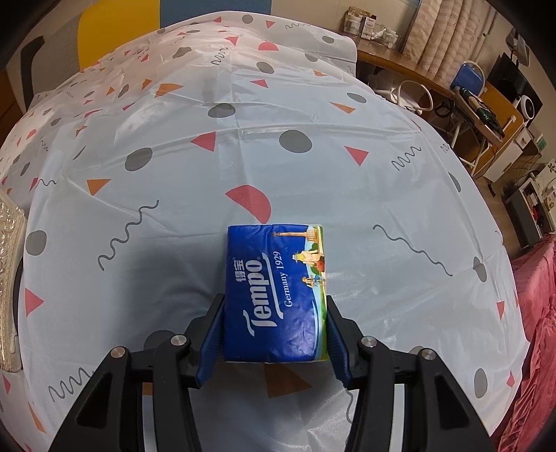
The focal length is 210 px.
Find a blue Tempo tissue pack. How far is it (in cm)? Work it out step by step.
Pixel: (275, 303)
Edge pixels: (225, 293), (325, 293)
Size in pixels = 325 - 225 = 100 px
Actual size ≈ 4.9 cm
Distance from the camera = focal length × actual size / size in pixels = 210 × 4.9 / 100 = 10.3 cm
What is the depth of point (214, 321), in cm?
8.9
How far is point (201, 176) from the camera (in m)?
0.159
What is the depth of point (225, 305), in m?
0.098
